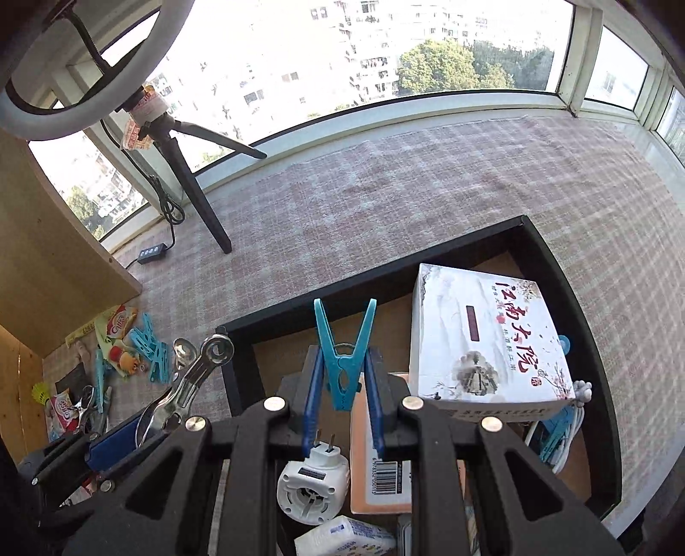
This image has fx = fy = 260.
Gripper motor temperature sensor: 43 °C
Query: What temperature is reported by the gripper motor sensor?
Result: 43 °C
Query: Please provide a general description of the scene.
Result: A robotic gripper is positioned above a cloth-covered surface beside large windows, with buildings and trees visible outside. An open container holds several boxes and a white plug-like device, while a ring light on a tripod and an assortment of small items are situated to the left.
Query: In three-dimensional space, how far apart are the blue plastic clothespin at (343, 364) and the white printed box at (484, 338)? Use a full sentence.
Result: From the blue plastic clothespin at (343, 364) to the white printed box at (484, 338) it is 10.4 centimeters.
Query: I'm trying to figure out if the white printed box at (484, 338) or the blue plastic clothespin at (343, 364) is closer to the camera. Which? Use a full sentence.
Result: Measured from the camera, the closer of the white printed box at (484, 338) and the blue plastic clothespin at (343, 364) is the blue plastic clothespin.
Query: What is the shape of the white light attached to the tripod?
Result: A circular ring
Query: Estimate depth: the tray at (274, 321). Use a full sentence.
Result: The camera's distance to the tray at (274, 321) comes out to 22.1 centimeters.
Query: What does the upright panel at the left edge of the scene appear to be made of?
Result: The panel appears to be made of wood.
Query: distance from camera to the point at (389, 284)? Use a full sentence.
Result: The point at (389, 284) is at a depth of 22.2 centimeters.
